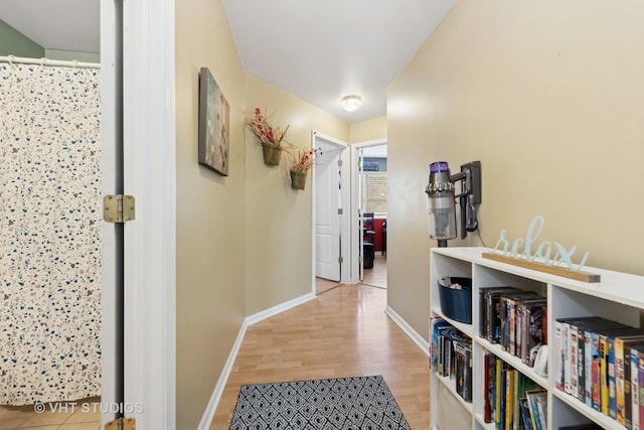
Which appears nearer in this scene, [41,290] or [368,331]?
[41,290]

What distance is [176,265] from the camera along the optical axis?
1034mm

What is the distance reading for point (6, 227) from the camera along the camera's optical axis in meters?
1.40

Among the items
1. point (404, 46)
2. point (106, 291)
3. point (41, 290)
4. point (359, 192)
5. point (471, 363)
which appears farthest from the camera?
point (359, 192)

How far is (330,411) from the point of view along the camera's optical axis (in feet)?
4.80

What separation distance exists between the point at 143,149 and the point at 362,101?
284cm

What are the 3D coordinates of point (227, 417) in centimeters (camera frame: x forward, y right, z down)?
(143, -51, 110)

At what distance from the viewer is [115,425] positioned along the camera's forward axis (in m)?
0.91

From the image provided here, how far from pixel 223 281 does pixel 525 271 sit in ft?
5.36

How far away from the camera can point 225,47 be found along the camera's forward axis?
6.03ft

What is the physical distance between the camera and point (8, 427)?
1.34m

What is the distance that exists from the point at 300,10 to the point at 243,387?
252 cm

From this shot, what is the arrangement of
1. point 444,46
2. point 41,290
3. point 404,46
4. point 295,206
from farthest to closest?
point 295,206, point 404,46, point 444,46, point 41,290

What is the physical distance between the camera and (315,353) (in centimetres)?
204

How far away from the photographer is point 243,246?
2.43 metres

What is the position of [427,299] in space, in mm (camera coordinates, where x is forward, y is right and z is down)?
(2086, 838, 673)

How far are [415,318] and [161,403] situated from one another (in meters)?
1.94

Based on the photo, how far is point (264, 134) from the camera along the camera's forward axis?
8.51ft

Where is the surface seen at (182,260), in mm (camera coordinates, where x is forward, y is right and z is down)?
(1099, -585, 190)

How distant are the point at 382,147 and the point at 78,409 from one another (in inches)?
243

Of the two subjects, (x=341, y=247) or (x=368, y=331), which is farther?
(x=341, y=247)

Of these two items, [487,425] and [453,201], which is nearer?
[487,425]

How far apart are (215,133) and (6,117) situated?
3.55ft
